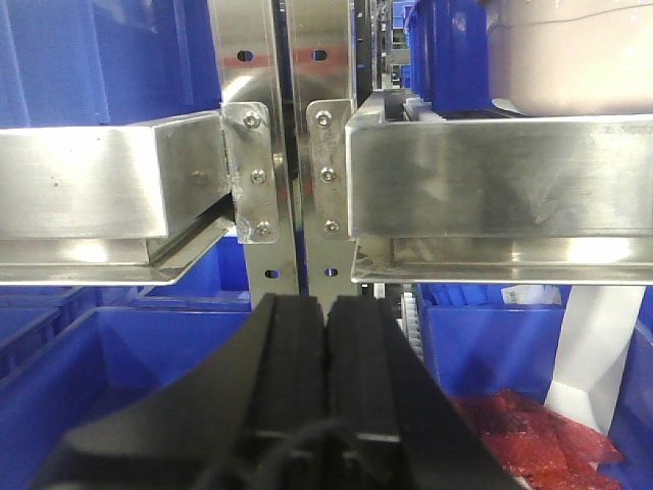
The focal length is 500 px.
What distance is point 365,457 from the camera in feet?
0.22

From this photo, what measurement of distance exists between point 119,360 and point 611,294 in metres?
0.90

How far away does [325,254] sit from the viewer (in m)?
0.45

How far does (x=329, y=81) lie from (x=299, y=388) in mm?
341

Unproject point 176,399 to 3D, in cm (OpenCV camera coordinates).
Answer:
(-2.0, 2.5, 7.1)

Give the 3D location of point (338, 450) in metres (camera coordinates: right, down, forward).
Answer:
(0.003, 0.030, 0.068)

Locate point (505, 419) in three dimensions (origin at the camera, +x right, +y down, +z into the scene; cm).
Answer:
(30.6, 31.9, 82.4)

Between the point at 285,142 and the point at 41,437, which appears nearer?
the point at 285,142

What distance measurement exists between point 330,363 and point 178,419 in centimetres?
3.2

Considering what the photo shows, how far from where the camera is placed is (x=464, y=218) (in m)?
0.28

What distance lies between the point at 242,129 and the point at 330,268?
0.15 metres

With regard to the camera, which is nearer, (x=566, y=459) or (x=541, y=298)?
(x=566, y=459)

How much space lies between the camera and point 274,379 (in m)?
0.08

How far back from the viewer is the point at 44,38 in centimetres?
38.5

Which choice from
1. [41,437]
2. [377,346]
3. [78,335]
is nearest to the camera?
[377,346]

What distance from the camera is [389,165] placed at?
0.917 feet

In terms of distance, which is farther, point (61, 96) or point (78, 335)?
point (78, 335)

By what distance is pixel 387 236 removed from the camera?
29.2 cm

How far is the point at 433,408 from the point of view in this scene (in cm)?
7.5

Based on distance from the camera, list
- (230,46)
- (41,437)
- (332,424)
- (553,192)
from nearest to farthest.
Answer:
(332,424), (553,192), (230,46), (41,437)

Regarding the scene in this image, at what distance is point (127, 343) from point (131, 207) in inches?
30.43

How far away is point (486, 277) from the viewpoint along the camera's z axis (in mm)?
304

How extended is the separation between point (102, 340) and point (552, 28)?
3.021 ft
